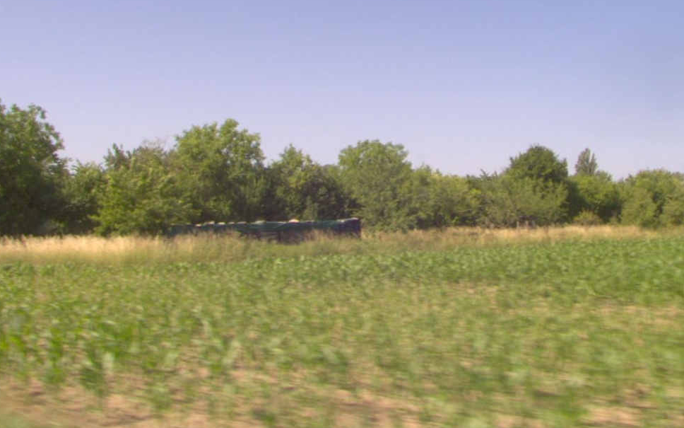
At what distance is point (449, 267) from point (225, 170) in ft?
119

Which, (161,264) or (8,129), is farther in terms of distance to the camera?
(8,129)

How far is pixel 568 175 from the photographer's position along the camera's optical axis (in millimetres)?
75689

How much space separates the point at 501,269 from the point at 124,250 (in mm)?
15335

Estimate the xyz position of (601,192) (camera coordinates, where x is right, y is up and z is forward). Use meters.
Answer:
(29.69, 2.28, 78.54)

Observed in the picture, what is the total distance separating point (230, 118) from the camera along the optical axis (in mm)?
58267

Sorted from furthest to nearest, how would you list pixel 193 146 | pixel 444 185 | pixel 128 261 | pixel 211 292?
pixel 193 146 > pixel 444 185 > pixel 128 261 > pixel 211 292

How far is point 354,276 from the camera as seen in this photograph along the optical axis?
67.8 ft

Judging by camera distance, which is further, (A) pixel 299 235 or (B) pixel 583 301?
(A) pixel 299 235

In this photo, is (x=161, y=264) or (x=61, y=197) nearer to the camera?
(x=161, y=264)

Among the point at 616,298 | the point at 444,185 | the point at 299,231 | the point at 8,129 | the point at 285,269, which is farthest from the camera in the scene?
the point at 8,129

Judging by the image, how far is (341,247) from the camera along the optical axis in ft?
117

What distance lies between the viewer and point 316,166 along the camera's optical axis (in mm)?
58536

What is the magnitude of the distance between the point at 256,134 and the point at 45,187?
16954 millimetres

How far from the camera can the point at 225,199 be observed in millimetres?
53671

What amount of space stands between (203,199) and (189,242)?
22.9m

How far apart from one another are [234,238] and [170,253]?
410cm

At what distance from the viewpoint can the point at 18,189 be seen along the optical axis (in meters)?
46.6

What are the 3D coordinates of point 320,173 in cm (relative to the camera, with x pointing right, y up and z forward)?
(-179, 328, 5877)

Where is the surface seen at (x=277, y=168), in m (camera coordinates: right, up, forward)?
(-5.41, 3.66, 58.65)

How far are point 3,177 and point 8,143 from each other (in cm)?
955

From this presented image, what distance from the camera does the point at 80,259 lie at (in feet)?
89.1

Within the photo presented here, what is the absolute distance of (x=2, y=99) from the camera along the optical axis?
4629 centimetres
